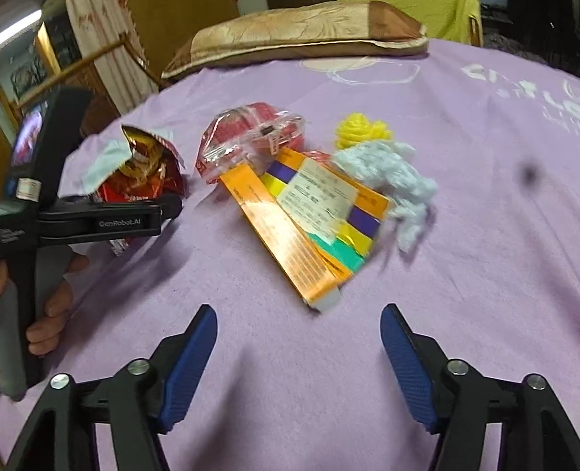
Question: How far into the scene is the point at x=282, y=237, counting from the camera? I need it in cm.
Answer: 16.6

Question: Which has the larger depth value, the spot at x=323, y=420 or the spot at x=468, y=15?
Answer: spot at x=468, y=15

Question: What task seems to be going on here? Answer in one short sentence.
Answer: A gripper seems to be about to pick up items from a pile on a cloth-covered table.

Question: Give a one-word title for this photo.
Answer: Wrappers

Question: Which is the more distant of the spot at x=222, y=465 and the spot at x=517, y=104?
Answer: spot at x=517, y=104

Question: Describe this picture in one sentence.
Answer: Two dark blue gripper fingers reach toward a small pile of colourful wrappers and crumpled items on a pale purple cloth, with a hand holding a black device at the left.

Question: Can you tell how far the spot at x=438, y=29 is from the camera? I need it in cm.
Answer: 83.7

